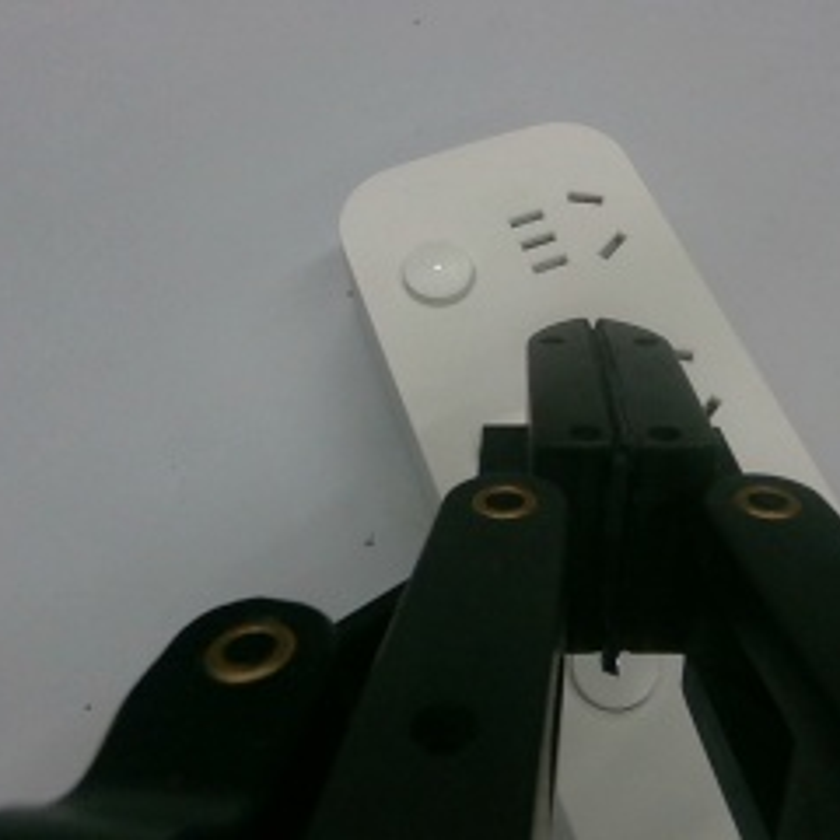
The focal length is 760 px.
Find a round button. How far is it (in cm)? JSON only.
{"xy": [435, 271], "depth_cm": 15.8}
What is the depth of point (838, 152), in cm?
21.7
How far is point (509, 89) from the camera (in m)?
0.22
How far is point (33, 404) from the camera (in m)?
0.18
